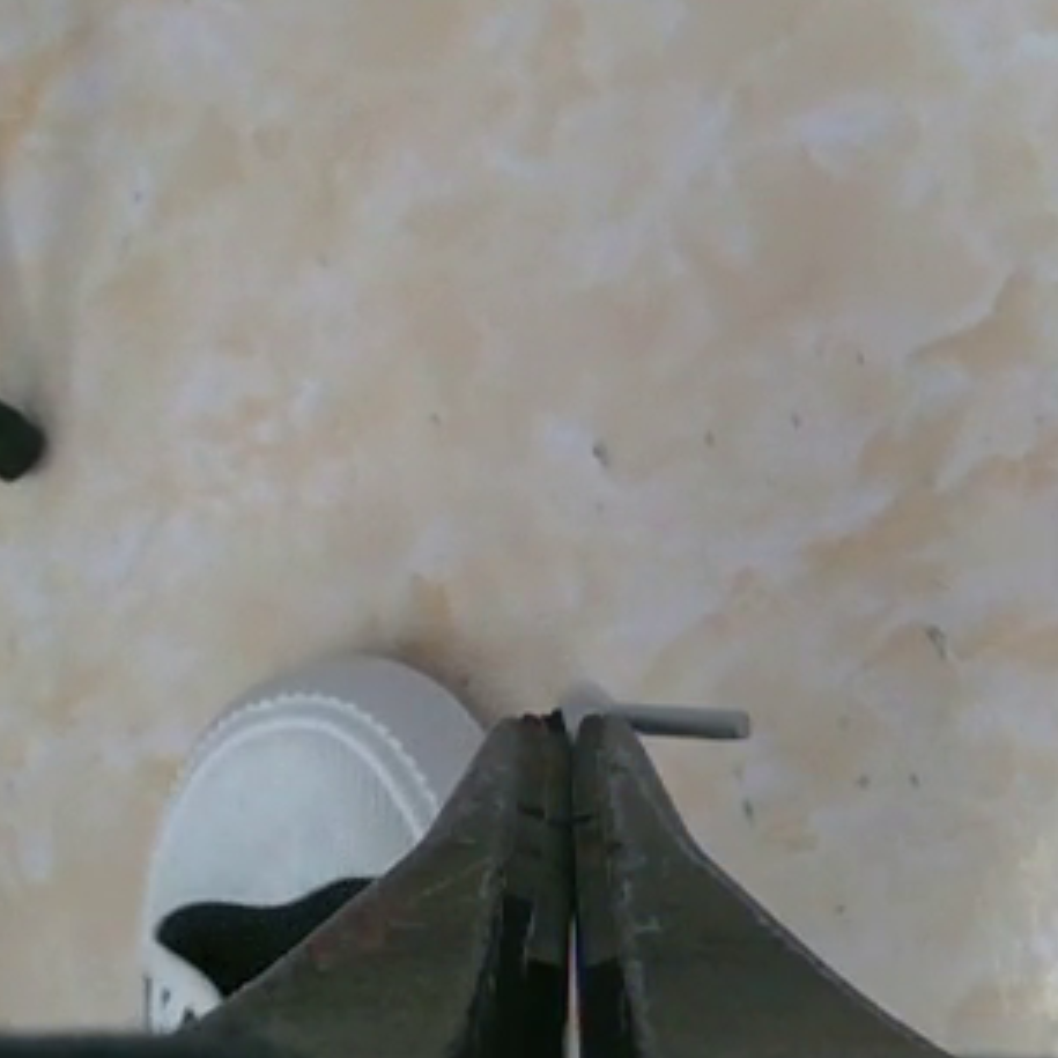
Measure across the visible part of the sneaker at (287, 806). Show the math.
Physical size ~ 8.4 cm
Endpoints: (142, 927), (436, 683)
Apparent size = sqrt((436 - 142)**2 + (927 - 683)**2) = 382 px
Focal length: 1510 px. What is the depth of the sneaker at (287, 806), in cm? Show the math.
Distance from the camera = focal length * physical size / apparent size = 1510 * 8.4 / 382 = 33.2 cm
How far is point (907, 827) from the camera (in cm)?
29.4
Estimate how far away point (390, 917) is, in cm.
9.3
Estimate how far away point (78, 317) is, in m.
0.405
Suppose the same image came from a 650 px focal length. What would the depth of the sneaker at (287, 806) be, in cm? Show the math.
Distance from the camera = focal length * physical size / apparent size = 650 * 8.4 / 382 = 14.3 cm
